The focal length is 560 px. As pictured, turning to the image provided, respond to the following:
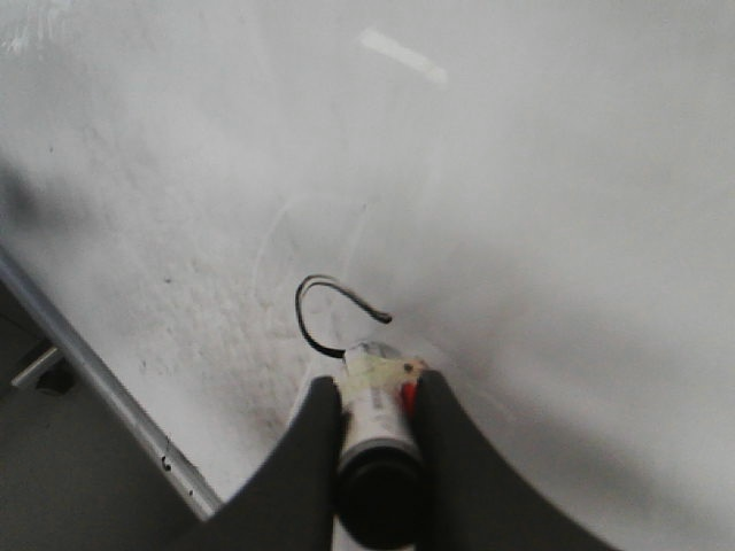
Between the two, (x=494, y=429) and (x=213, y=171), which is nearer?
(x=494, y=429)

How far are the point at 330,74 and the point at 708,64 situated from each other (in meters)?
0.12

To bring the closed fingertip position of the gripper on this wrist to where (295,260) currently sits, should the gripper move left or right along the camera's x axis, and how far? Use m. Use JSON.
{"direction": "left", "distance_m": 0.032}

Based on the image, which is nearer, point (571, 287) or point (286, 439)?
point (286, 439)

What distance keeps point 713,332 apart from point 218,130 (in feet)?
0.63

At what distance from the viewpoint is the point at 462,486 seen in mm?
73

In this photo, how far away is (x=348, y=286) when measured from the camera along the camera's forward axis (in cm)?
21.5

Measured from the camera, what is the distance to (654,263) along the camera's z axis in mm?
155

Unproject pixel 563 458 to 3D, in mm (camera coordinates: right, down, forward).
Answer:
(61, 62, 181)

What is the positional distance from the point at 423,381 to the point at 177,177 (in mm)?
193

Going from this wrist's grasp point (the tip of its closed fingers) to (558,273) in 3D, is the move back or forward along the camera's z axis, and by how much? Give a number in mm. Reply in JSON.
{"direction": "forward", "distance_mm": 52}

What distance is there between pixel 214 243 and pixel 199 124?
52mm

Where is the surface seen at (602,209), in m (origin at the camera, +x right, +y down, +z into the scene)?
(0.065, -0.015, 0.159)

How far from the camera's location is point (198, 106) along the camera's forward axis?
0.24 metres

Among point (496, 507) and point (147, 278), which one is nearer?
point (496, 507)

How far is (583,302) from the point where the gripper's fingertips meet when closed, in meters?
0.08

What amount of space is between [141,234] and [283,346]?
3.94 inches

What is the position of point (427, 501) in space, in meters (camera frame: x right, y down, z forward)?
(0.007, 0.031, 0.073)

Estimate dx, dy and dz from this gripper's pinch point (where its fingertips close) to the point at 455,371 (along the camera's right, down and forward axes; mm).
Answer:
(28, 6, 79)

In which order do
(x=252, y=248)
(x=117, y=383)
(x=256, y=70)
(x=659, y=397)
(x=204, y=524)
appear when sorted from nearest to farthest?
(x=204, y=524)
(x=659, y=397)
(x=256, y=70)
(x=252, y=248)
(x=117, y=383)

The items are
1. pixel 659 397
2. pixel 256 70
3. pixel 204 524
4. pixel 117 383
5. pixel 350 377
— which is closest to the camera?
pixel 204 524

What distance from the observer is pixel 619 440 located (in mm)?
170

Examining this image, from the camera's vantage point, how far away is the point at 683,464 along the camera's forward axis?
161mm

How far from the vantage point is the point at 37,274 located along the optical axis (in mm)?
356

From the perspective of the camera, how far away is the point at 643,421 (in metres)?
0.17

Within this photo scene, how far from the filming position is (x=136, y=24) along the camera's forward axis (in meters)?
0.25

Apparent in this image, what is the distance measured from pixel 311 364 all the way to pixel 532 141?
12.7 cm
